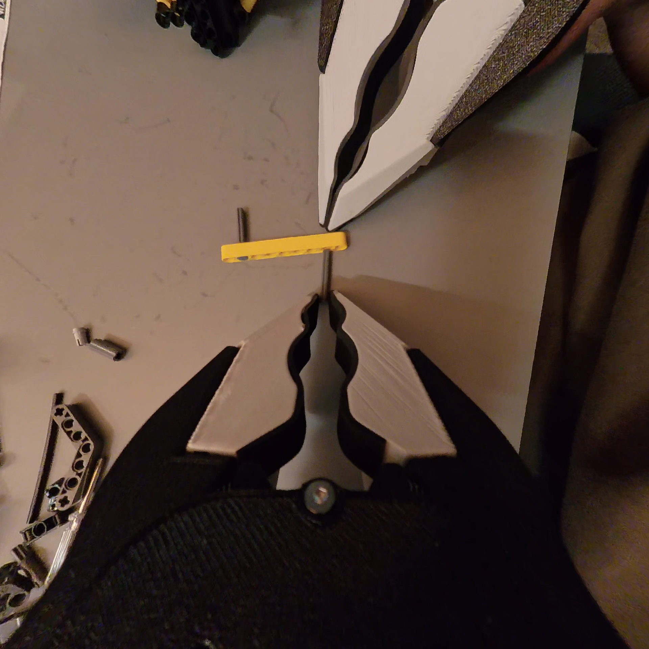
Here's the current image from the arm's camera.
- distance camera to the yellow beam seen at (284, 245): 0.155 m
- the spot at (645, 638) range from camera: 0.098 m
- 3D dist the spot at (469, 261) to the yellow beam seen at (284, 245): 0.106 m
- the spot at (175, 377) depth from viewpoint: 0.152 m
- range the spot at (646, 391) to the spot at (622, 128): 0.151 m
- the spot at (467, 349) → the spot at (175, 377) length: 0.163 m
- the spot at (474, 433) ↔ the spot at (645, 638) distance: 0.120 m
